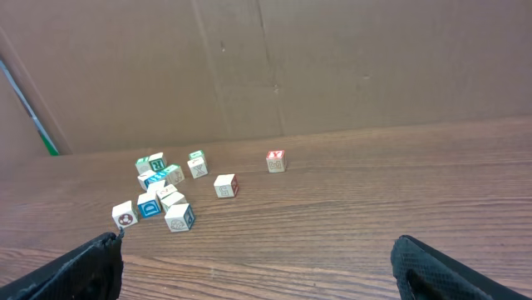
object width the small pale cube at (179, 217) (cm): 4
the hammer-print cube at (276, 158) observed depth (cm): 49
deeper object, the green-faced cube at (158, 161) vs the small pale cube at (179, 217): green-faced cube
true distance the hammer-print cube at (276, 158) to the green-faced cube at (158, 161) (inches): 11
